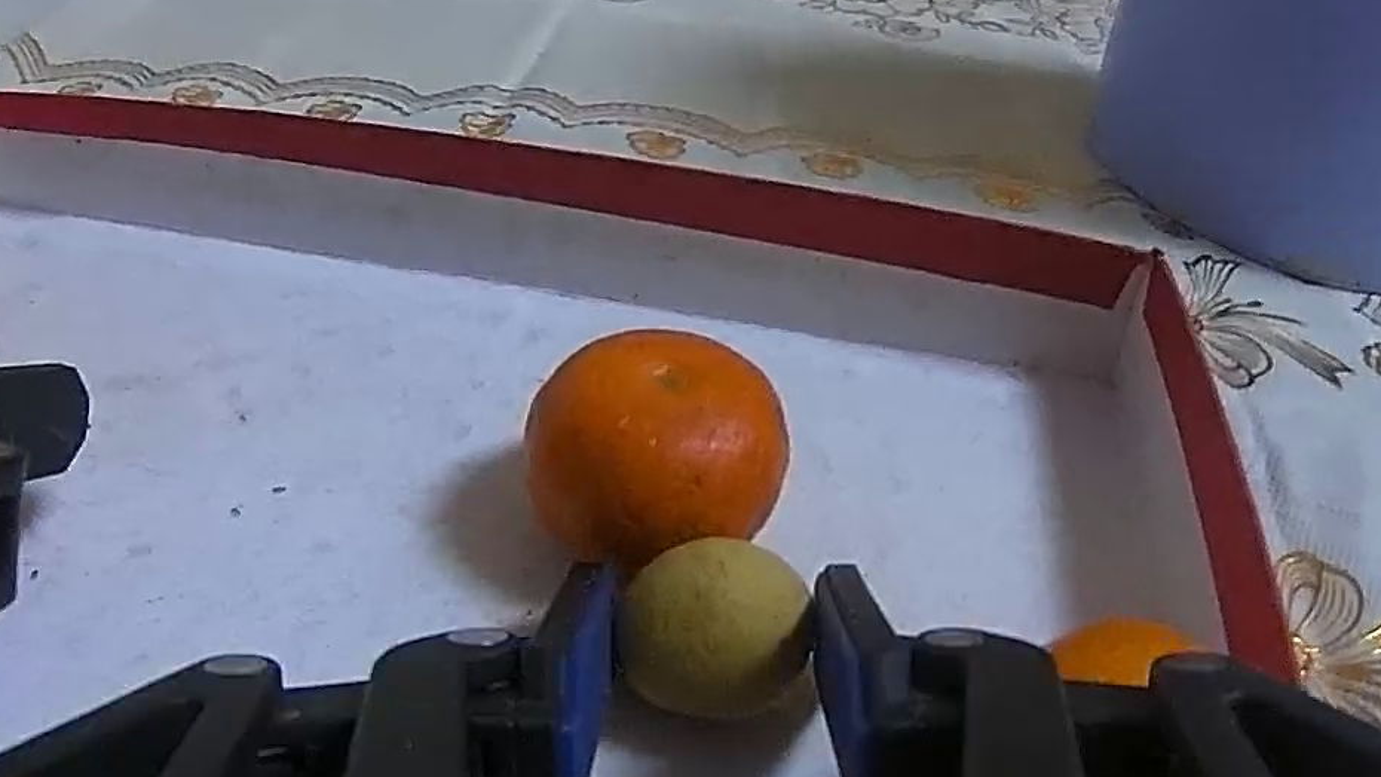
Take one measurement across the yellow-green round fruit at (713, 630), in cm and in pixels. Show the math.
Actual span ~ 2.4 cm
Edges: (713, 538), (713, 718)
Apparent span = 718 - 538 = 180 px
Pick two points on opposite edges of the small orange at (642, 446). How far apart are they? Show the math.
Actual span ~ 4.3 cm
Edges: (527, 480), (781, 407)
Apparent span = sqrt((781 - 527)**2 + (480 - 407)**2) = 264 px
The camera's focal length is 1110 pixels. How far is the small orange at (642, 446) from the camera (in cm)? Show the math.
Distance = focal length * actual span / apparent span = 1110 * 4.3 / 264 = 18.1 cm
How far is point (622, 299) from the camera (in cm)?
24.9
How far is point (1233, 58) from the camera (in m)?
0.301
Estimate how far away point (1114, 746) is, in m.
0.090
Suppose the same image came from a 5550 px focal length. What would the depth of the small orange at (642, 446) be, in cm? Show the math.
Distance = focal length * actual span / apparent span = 5550 * 4.3 / 264 = 90.4 cm
